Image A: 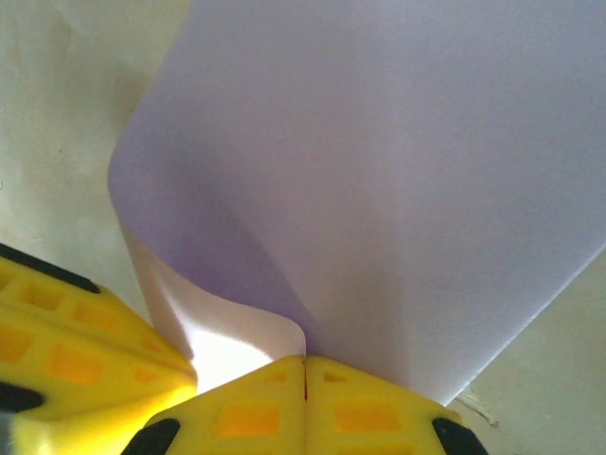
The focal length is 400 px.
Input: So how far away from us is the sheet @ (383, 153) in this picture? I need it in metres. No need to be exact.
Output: 0.08 m
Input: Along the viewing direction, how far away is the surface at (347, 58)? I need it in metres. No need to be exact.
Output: 0.08 m
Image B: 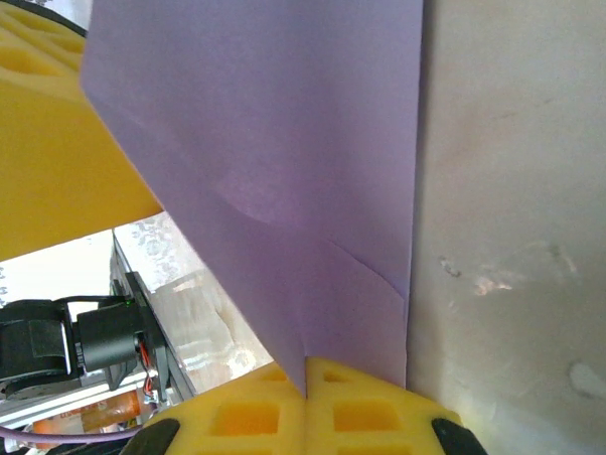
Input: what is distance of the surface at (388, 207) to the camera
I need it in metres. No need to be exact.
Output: 0.07 m
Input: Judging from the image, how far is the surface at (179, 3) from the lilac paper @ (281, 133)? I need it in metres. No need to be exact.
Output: 0.03 m
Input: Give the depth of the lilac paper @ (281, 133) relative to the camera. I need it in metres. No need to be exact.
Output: 0.07 m
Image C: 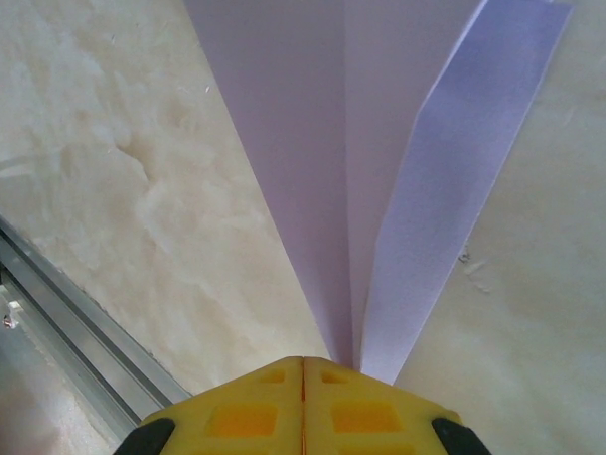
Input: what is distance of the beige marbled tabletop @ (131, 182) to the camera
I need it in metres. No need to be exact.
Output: 0.15 m
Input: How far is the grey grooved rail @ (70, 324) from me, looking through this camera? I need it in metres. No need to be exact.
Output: 0.23 m
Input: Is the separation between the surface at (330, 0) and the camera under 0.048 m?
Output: no
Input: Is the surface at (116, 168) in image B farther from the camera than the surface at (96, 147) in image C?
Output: no
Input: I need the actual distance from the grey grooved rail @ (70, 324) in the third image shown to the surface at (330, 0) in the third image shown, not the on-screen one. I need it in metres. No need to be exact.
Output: 0.22 m
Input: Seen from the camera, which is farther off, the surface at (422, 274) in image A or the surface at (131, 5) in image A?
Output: the surface at (131, 5) in image A
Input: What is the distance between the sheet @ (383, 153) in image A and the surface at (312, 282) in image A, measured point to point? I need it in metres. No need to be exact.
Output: 0.03 m
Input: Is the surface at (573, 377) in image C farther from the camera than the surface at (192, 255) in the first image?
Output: no
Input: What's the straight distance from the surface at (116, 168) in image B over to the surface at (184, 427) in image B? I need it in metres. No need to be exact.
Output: 0.04 m
